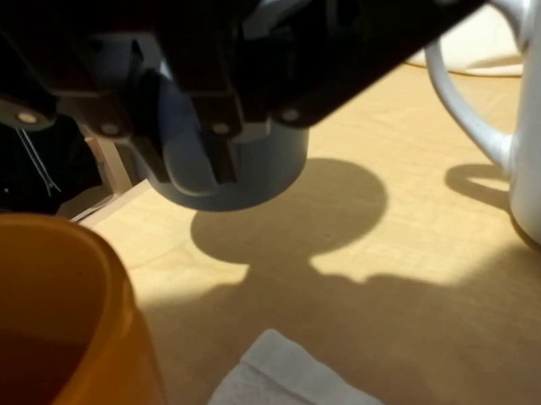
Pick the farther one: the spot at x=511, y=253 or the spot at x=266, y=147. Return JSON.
{"value": "spot at x=511, y=253"}

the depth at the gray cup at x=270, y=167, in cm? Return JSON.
{"value_cm": 18.6}

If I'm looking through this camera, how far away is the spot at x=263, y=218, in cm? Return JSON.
{"value_cm": 27.4}

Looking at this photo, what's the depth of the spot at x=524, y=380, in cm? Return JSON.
{"value_cm": 17.1}

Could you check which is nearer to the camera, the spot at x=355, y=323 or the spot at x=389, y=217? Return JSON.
{"value": "spot at x=355, y=323"}

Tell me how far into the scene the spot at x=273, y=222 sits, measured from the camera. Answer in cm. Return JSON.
{"value_cm": 27.1}

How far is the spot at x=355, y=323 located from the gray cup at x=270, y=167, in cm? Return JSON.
{"value_cm": 7.5}

